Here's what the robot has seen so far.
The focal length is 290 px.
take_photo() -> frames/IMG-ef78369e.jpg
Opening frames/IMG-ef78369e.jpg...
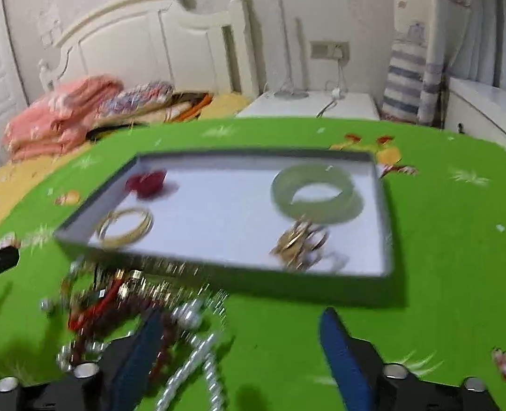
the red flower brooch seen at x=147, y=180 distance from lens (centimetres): 30.8
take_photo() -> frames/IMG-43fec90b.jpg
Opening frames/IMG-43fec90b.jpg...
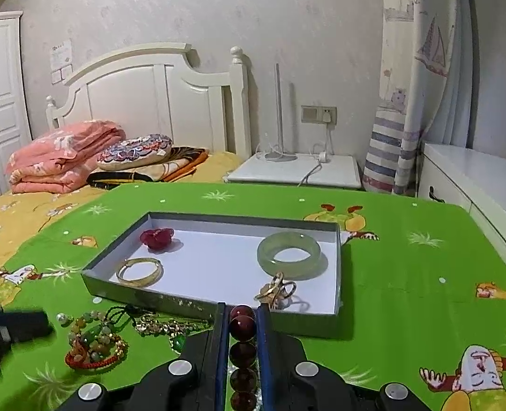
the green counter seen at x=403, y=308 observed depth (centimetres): 26.2
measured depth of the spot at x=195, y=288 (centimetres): 31.1
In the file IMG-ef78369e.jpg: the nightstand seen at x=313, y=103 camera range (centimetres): 108.4
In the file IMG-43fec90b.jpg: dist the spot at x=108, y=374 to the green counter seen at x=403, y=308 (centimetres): 30.0
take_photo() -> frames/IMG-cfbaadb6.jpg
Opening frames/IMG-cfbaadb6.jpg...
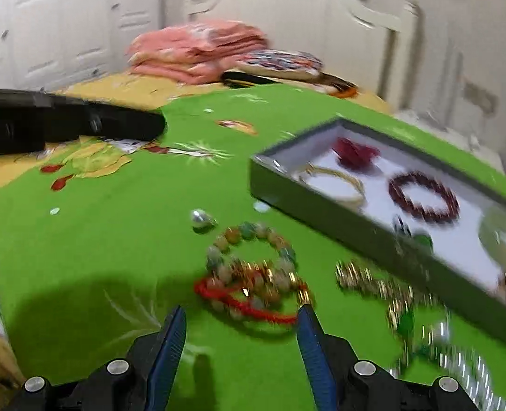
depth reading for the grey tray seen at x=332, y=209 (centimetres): 18.9
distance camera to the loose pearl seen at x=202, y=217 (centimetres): 20.2
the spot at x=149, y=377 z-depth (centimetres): 6.7
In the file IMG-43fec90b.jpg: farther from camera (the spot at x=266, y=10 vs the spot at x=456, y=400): spot at x=266, y=10
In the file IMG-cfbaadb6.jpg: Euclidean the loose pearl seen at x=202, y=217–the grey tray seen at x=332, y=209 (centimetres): 9.0
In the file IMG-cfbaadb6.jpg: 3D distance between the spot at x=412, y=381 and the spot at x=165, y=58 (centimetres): 157.3
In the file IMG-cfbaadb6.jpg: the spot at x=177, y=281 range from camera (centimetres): 16.6
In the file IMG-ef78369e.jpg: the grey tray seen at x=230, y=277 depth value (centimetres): 18.6
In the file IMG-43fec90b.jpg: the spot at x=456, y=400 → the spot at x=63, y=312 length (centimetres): 42.0
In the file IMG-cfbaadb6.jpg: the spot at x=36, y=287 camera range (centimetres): 15.2
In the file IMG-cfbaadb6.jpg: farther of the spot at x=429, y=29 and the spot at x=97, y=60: spot at x=97, y=60
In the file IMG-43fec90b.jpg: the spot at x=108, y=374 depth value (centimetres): 20.3
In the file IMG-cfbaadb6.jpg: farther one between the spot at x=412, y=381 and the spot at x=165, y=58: spot at x=165, y=58
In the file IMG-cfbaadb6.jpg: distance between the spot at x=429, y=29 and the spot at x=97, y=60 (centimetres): 217.3
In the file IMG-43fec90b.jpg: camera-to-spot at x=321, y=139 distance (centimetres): 139.4
